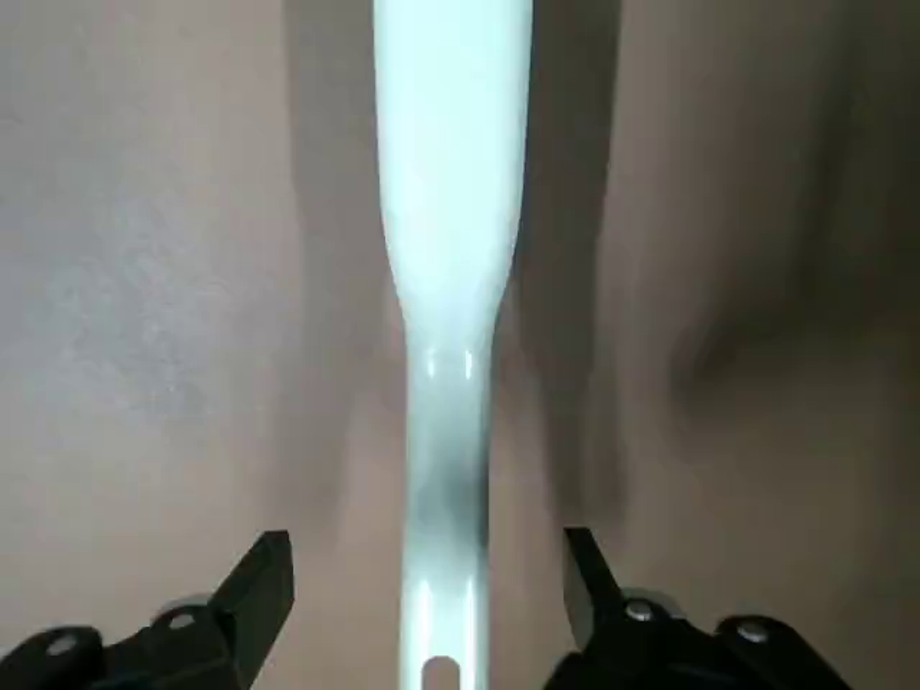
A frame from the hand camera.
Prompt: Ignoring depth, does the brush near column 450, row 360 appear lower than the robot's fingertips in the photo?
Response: No.

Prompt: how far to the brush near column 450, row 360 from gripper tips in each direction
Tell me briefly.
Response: 0.5 cm right, 5.1 cm up and 0.3 cm forward.

